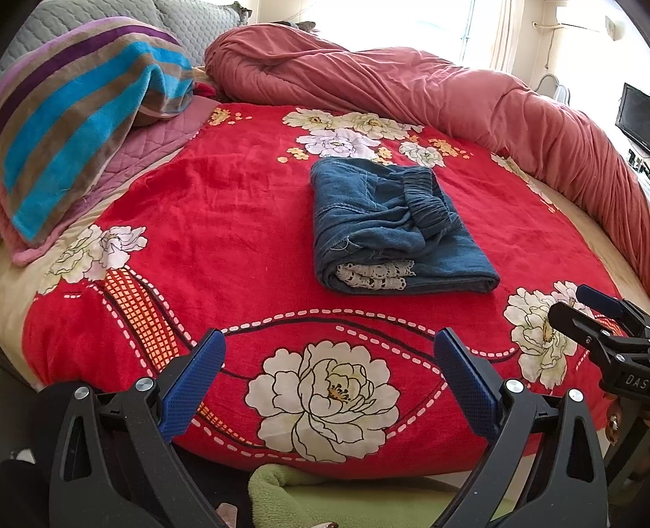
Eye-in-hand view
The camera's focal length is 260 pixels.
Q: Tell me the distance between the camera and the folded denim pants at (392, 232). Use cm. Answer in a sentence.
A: The depth of the folded denim pants at (392, 232) is 19.0cm.
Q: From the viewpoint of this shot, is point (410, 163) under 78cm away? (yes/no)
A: Yes.
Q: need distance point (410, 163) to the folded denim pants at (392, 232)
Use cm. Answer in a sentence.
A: Going straight from point (410, 163) to the folded denim pants at (392, 232) covers 31.1cm.
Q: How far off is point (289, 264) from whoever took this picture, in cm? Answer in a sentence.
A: The range from the camera to point (289, 264) is 23.0cm.
